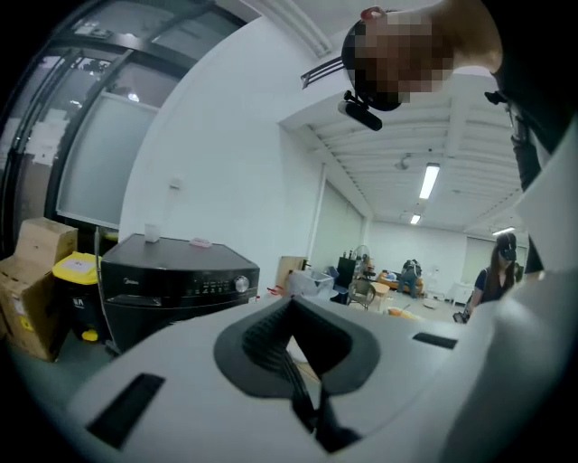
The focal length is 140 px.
Give the pixel coordinates of a washer. x=172, y=281
